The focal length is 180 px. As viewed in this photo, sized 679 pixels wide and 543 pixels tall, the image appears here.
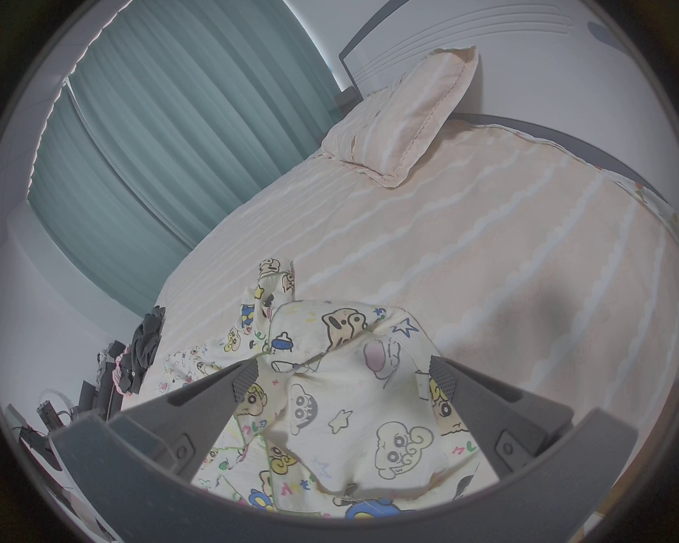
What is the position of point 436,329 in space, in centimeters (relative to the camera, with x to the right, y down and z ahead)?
(8.7, 5.2, 14.8)

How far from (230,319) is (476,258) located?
404 mm

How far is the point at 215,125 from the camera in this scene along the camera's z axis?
90.0 centimetres

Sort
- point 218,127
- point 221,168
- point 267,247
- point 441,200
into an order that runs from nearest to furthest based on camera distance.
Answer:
point 441,200 < point 267,247 < point 218,127 < point 221,168

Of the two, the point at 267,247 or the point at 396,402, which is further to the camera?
the point at 267,247

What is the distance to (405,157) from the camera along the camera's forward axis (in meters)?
0.331

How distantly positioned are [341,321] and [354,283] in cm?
7.6

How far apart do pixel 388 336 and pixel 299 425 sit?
0.375 feet

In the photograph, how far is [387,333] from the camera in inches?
5.91

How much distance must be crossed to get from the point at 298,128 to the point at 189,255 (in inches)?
48.45

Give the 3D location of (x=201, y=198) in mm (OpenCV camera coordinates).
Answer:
(-1100, -581, 1182)

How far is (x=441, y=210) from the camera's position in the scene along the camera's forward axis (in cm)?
23.2

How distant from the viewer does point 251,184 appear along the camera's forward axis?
1.254m

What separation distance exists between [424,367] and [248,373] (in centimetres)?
11.5

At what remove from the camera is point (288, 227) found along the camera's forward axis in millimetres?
431

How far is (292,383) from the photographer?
0.169 meters

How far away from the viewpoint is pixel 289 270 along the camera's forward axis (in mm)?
304

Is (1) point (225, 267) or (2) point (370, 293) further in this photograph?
(1) point (225, 267)

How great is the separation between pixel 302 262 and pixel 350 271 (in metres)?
0.104

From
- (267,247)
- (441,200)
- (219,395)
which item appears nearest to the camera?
(219,395)

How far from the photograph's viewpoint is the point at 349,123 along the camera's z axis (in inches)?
22.61

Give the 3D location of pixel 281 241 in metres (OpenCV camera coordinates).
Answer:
(-0.132, -0.067, 0.403)

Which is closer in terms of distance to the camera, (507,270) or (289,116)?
(507,270)
